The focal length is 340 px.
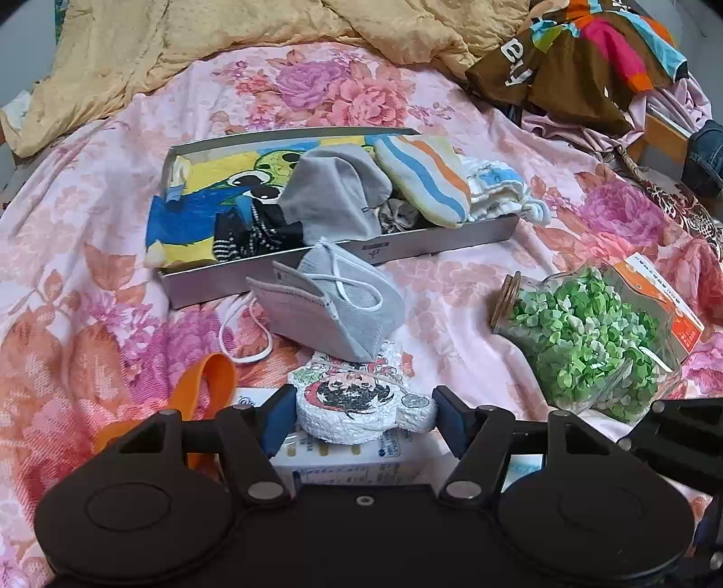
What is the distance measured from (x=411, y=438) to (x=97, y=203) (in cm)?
28.5

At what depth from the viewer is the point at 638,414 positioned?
0.198 metres

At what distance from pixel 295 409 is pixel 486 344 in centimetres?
17.6

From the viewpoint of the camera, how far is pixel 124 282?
0.211 m

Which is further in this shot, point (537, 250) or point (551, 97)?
point (551, 97)

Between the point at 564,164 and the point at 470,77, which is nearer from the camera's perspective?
the point at 564,164

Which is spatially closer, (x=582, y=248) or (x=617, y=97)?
(x=582, y=248)

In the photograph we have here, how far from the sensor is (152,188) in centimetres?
28.7

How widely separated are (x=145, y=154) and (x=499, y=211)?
41.6 cm

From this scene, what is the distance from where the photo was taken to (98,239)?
19.1cm

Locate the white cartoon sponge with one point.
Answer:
(362, 407)

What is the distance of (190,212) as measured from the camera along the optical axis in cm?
30.1

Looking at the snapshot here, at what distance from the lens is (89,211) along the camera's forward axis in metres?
0.185

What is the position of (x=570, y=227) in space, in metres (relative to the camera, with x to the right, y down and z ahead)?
(0.254, -0.105, 0.357)

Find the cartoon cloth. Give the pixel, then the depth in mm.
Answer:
(213, 204), 318 mm

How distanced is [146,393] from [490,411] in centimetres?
18.6

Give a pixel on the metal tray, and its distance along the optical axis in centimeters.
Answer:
(434, 247), 30.8 centimeters

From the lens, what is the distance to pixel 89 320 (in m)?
0.165

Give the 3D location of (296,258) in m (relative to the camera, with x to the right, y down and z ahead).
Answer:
(-0.051, -0.039, 0.241)

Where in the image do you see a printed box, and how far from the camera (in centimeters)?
[344,462], 14.9 centimeters

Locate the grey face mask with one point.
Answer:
(330, 308)

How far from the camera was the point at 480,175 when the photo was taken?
30.4 centimetres
